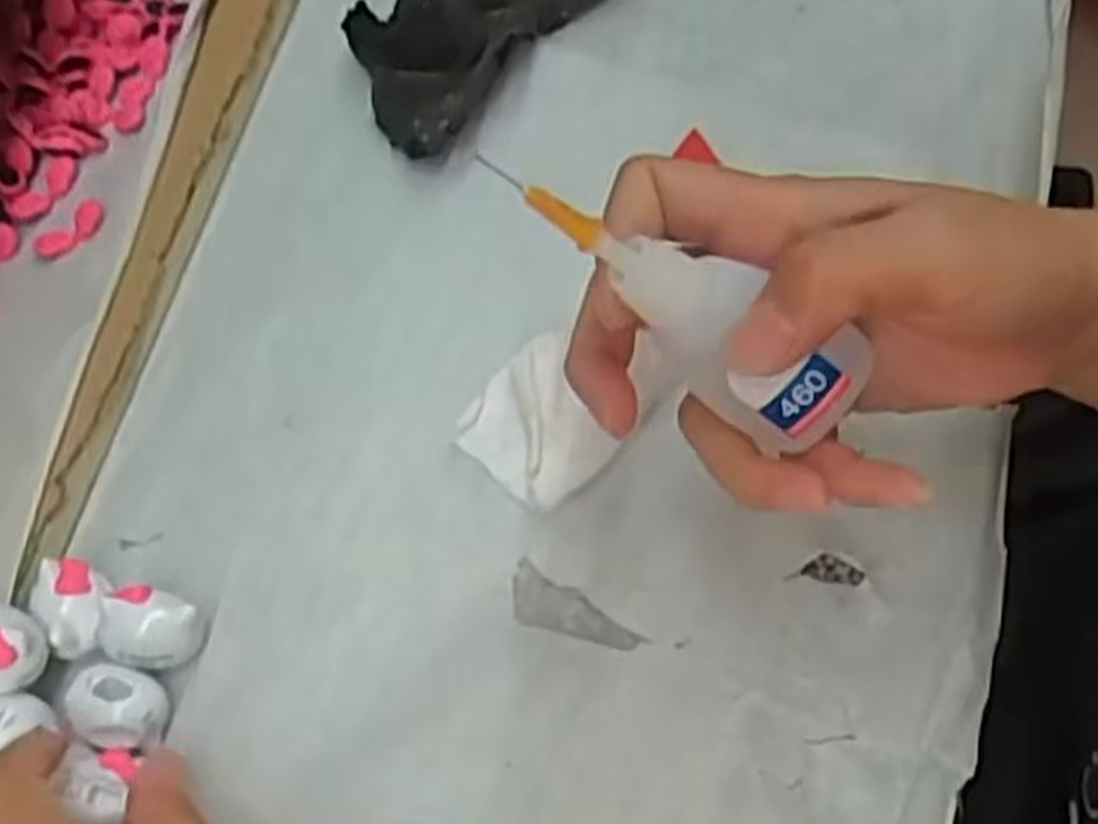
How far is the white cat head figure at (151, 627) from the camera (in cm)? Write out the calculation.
Opposite edges: (98, 630), (205, 630)
Real size ≈ 2.8 cm
Size in pixels = 205 - 98 = 107 px
Focal length ≈ 1120 px
Distance from the camera = focal length · real size / size in pixels = 1120 · 2.8 / 107 = 29.3 cm
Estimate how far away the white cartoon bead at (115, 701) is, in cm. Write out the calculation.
Opposite edges: (60, 705), (170, 705)
Real size ≈ 2.9 cm
Size in pixels = 170 - 60 = 110 px
Distance from the camera = focal length · real size / size in pixels = 1120 · 2.9 / 110 = 29.5 cm
